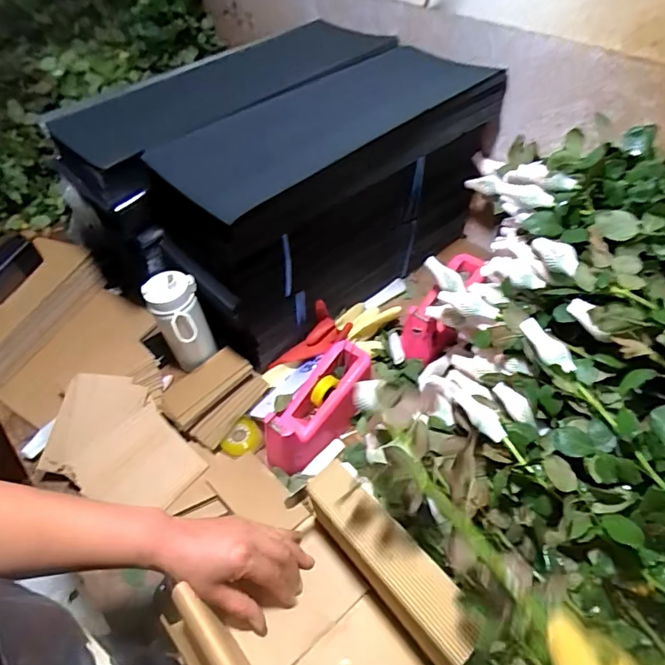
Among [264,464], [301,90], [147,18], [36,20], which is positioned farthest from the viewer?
[36,20]

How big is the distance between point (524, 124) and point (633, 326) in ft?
1.60

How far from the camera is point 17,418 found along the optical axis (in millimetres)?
832

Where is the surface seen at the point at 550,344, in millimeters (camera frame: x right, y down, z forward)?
(268, 15, 588)

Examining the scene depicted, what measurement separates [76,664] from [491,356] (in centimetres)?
54.4

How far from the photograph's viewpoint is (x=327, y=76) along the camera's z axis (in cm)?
82.0

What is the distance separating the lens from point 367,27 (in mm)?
1150

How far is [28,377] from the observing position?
0.87 m

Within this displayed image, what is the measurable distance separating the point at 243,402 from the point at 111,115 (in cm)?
56.9

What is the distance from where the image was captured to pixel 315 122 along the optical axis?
0.77m

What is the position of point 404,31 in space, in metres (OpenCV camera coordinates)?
(0.163, -0.682, 1.086)

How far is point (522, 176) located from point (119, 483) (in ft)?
2.48

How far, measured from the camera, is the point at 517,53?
76.2 cm

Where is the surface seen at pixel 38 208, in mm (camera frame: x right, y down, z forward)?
(-783, -331, 1275)

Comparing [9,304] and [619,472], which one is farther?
[9,304]

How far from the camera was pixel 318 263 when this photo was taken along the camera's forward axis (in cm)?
77.3

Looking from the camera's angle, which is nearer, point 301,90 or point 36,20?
point 301,90

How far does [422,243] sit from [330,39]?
0.48 meters

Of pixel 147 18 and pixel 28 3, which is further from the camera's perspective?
pixel 28 3

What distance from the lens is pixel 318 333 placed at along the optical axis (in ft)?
2.77

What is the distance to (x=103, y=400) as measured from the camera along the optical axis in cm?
77.9

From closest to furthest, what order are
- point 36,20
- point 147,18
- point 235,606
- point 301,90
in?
point 235,606 → point 301,90 → point 147,18 → point 36,20

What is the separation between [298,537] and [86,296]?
702 mm
